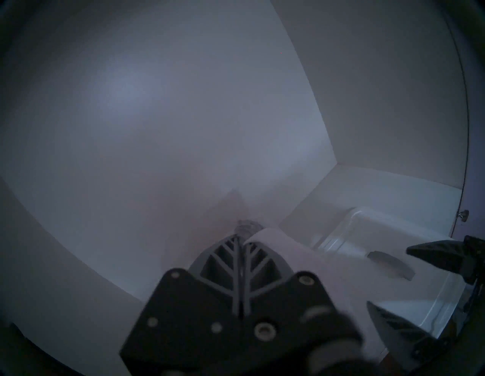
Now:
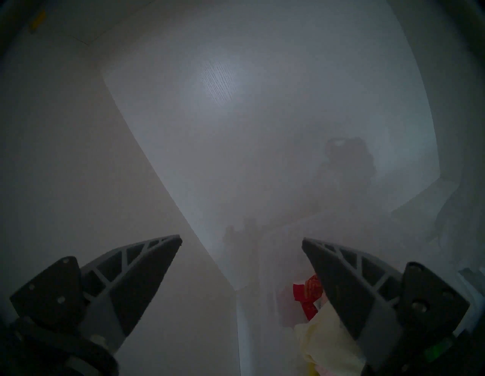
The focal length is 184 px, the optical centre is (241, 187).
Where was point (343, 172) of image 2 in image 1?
[243, 187]
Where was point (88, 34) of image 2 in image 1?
out of view
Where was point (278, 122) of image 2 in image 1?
[167, 157]
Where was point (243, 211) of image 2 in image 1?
[156, 250]
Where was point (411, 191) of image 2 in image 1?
[310, 184]
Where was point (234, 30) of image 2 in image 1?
[99, 70]
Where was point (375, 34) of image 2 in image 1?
[253, 44]
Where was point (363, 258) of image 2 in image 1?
on the gripper
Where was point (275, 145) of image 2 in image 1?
[170, 180]
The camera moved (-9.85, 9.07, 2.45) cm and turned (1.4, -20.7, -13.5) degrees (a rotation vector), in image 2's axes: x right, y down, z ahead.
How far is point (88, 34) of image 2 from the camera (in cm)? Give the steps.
Match in image 1: out of view, so can't triangulate
Depth by eye ≈ 35.5 cm
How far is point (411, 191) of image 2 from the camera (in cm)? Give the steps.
Match in image 1: (310, 184)
Lens distortion: too large to triangulate
Depth by eye ≈ 61.6 cm
